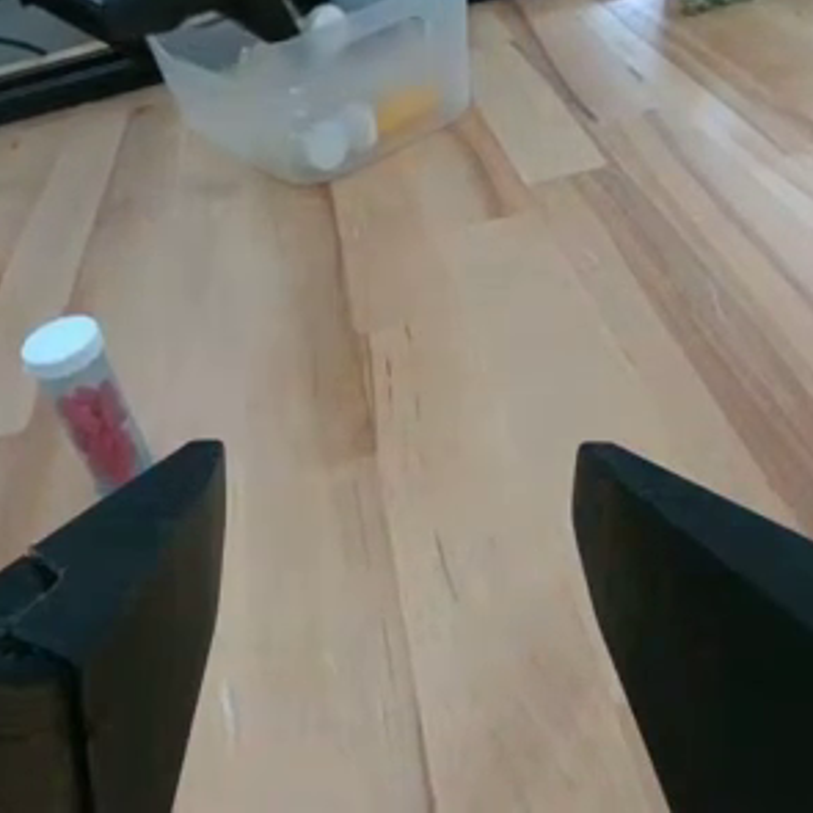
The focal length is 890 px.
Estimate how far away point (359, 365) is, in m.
0.344
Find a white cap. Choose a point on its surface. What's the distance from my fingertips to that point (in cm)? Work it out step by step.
Where the fingertips would meet: at (414, 474), depth: about 10.9 cm
White cap: at (62, 348), depth: about 28.6 cm
Forward = object depth - fingertip depth = 28.6 - 10.9 = 17.7 cm
Right of the fingertips: about -9.6 cm
Down from the fingertips: about -1.0 cm
Straight-line distance = sqrt(forward^2 + right^2 + down^2) = sqrt(17.7^2 + (-9.6)^2 + (-1.0)^2) = 20.2 cm
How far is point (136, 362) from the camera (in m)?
0.383
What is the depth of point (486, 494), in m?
0.275
